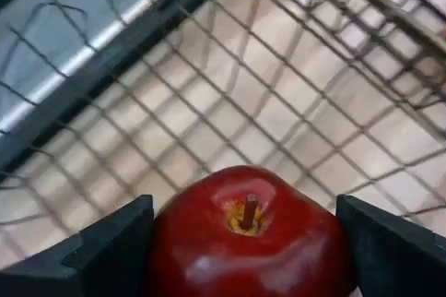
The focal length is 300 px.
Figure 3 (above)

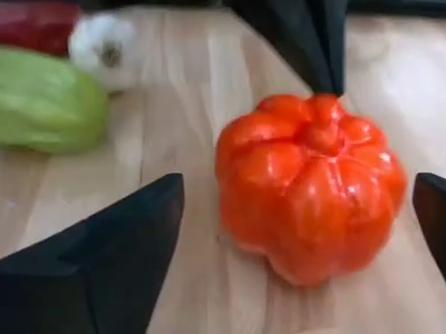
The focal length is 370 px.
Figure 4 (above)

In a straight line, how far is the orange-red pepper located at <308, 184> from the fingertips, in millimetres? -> 18 mm
